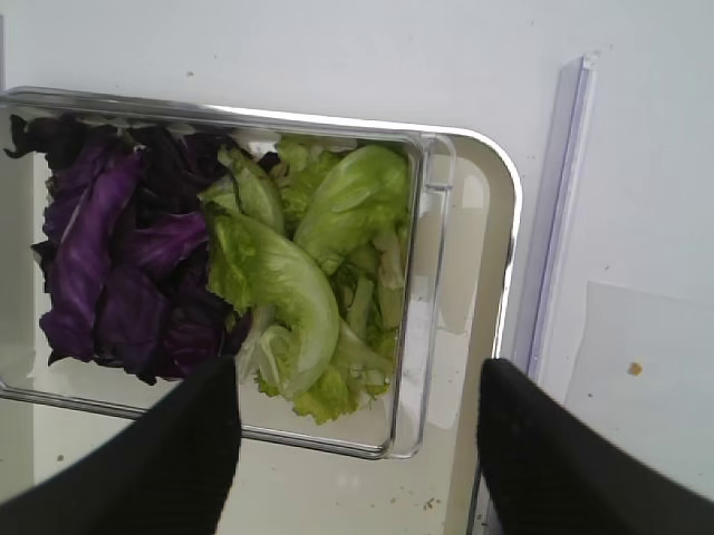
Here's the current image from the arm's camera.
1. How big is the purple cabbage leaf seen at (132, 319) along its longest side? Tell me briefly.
48 millimeters end to end.
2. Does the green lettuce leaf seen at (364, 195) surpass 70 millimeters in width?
no
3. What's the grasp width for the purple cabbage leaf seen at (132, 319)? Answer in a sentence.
That'd be about 30 millimeters.
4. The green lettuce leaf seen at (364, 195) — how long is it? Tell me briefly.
57 millimeters.
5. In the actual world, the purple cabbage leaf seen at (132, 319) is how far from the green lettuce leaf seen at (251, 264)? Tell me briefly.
roughly 72 millimeters
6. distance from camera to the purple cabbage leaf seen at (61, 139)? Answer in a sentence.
I'd say 251 millimeters.
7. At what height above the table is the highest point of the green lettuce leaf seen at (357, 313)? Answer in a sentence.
Its top is 31 millimeters up.
